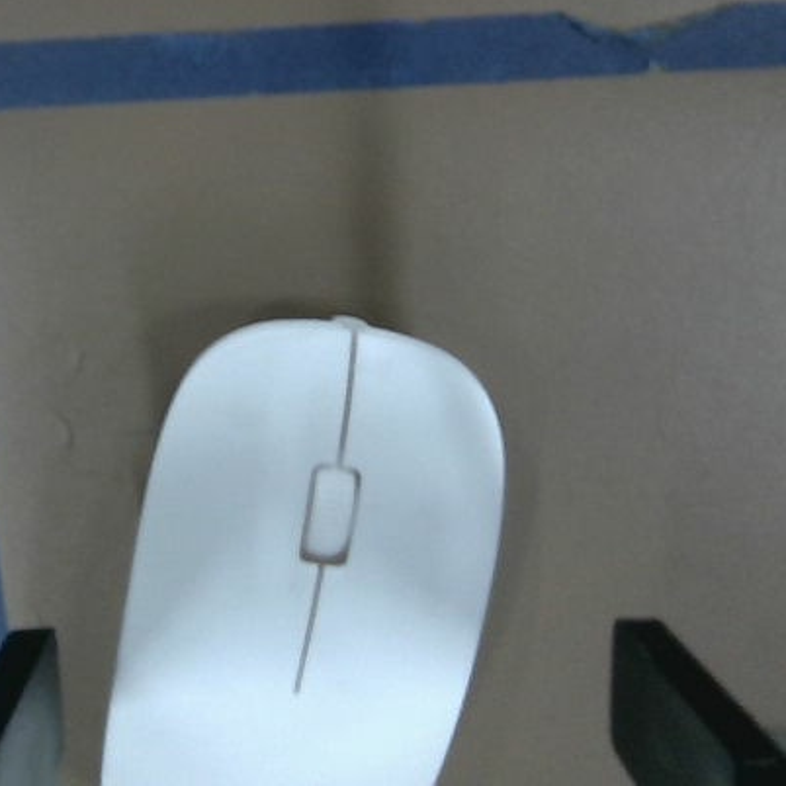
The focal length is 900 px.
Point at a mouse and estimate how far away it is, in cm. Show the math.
Pixel: (307, 571)
Edges: (135, 536), (490, 598)
Size in pixels = sqrt((490 - 135)^2 + (598 - 536)^2) = 360 px
Actual size ≈ 5.9 cm
Distance = focal length * actual size / size in pixels = 900 * 5.9 / 360 = 14.8 cm
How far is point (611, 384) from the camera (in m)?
0.155
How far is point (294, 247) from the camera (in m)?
0.146
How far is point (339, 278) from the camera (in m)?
0.148
